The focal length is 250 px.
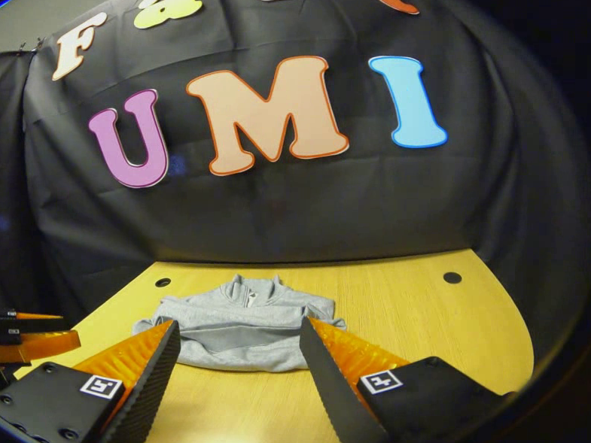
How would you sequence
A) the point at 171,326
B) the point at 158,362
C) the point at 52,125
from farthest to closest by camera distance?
the point at 52,125
the point at 171,326
the point at 158,362

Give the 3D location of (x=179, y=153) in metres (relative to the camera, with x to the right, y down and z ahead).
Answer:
(-0.307, -0.217, 0.578)

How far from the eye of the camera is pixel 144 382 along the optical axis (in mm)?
64

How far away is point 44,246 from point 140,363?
38.56 inches

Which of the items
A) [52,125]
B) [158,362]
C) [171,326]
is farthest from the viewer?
[52,125]

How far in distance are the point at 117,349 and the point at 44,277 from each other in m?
0.99

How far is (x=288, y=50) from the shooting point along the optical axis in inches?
19.73

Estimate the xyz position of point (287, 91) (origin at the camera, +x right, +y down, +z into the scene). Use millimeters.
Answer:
(-2, -375, 537)

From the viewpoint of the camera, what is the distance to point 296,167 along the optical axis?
0.60 m

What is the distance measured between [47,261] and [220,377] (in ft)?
2.85

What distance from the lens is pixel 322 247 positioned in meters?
0.67

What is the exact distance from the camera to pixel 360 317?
46.9 centimetres

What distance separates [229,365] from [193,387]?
8.2 centimetres

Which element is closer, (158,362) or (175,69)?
(158,362)

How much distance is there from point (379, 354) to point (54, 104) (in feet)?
3.41

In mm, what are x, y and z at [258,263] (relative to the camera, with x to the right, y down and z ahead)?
(-109, 145, 713)

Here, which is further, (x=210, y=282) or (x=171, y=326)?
(x=210, y=282)

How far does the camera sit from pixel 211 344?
377mm

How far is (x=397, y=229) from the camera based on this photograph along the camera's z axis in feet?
2.07

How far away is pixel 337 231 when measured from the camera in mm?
646

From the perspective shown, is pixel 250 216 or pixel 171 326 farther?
pixel 250 216

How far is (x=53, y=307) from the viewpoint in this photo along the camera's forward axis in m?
0.54

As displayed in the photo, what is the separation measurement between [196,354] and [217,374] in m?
0.06
